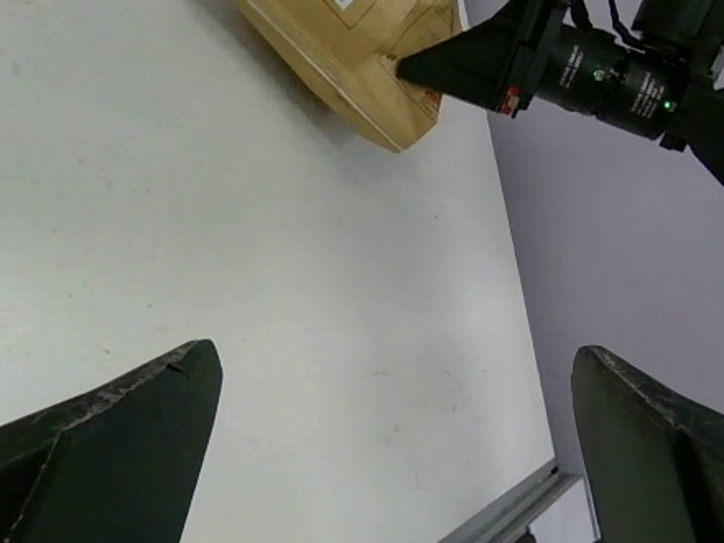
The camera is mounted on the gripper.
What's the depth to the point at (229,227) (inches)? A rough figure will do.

Looks like 17 in.

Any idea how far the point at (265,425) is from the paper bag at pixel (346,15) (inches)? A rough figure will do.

11 in

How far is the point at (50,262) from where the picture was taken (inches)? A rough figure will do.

The point at (50,262) sits about 13 in away.

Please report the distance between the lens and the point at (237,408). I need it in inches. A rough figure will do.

Close to 16 in.

